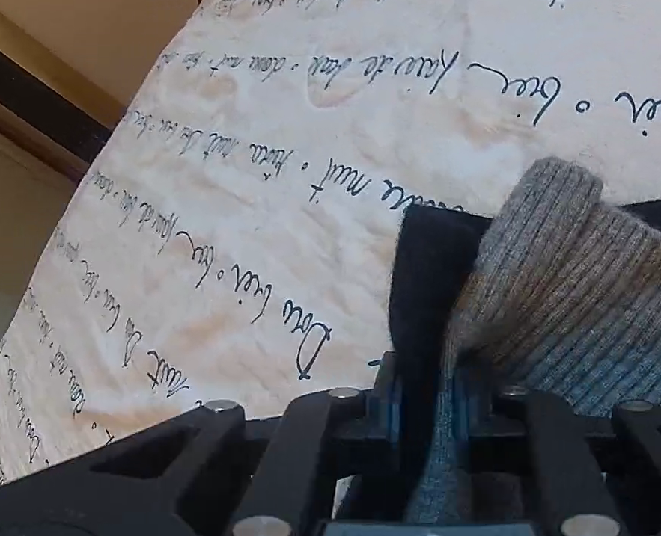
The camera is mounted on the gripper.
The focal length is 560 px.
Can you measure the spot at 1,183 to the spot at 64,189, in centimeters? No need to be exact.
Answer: Around 16 centimeters
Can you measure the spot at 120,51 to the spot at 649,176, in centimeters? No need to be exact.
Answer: Around 91 centimeters
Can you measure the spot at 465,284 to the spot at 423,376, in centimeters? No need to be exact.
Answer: Around 3 centimeters
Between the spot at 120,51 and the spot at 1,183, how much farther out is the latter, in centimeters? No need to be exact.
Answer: Around 20 centimeters
